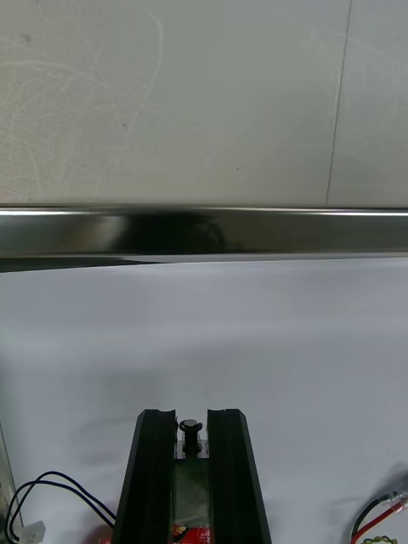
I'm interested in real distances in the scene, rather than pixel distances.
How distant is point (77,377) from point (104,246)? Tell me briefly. About 65 millimetres apart.
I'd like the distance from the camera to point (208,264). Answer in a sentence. It's 115 millimetres away.
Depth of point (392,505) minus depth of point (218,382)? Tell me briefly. Approximately 34 millimetres.
